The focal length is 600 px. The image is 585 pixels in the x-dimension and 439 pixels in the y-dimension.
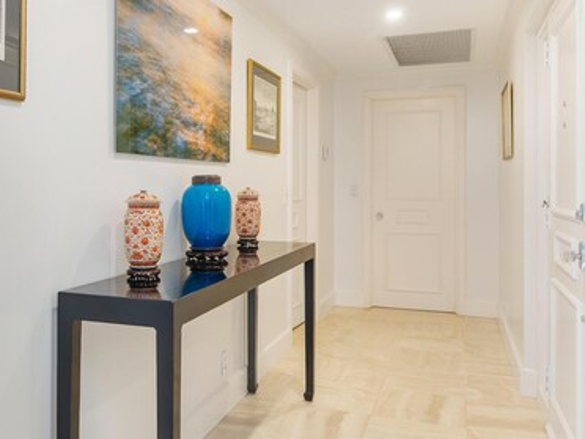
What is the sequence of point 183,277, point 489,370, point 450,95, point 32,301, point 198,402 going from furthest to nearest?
point 450,95, point 489,370, point 198,402, point 183,277, point 32,301

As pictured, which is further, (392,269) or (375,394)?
(392,269)

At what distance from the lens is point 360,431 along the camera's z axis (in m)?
2.91

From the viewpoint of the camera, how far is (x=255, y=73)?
341cm

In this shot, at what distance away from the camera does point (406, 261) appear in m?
5.82

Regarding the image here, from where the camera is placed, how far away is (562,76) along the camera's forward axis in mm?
2596

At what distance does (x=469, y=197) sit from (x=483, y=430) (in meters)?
2.89

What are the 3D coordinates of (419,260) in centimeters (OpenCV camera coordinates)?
(115, 37, 579)

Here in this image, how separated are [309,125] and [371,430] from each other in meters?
2.77

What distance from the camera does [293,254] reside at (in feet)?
9.52

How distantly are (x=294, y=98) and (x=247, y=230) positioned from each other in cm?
217

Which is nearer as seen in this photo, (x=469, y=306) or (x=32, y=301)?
(x=32, y=301)

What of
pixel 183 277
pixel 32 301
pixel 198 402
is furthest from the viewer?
pixel 198 402

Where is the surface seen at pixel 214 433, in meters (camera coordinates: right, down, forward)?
(-0.37, 0.99, 2.84)

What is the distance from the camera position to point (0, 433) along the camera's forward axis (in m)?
1.52

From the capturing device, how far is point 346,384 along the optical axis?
358 centimetres

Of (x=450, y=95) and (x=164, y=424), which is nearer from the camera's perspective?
(x=164, y=424)

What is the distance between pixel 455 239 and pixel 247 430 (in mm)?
3338

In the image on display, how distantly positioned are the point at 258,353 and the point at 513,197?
75.1 inches

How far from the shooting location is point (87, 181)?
1.85 meters

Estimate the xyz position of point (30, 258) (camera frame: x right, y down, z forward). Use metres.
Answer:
(-0.72, 0.11, 1.60)

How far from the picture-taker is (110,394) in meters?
2.04

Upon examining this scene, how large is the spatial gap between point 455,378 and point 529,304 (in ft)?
2.31
